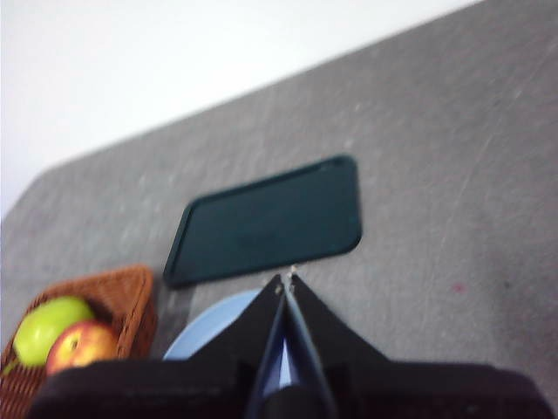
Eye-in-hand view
the plate at pixel (210,327) distance (gripper tips) (centimeters) ... 31.4
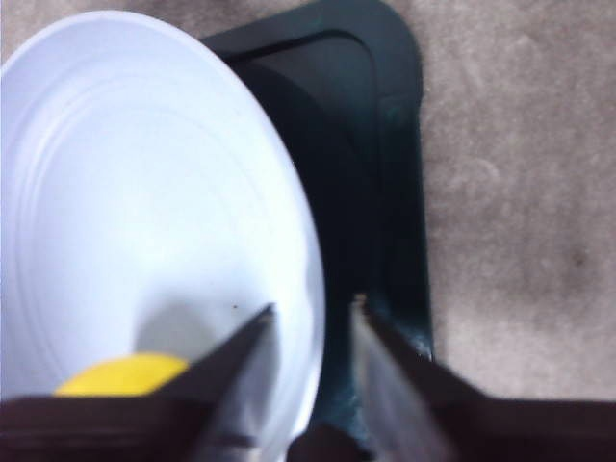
the lemon at pixel (125,374) distance (gripper tips) (centimeters) ... 7.6
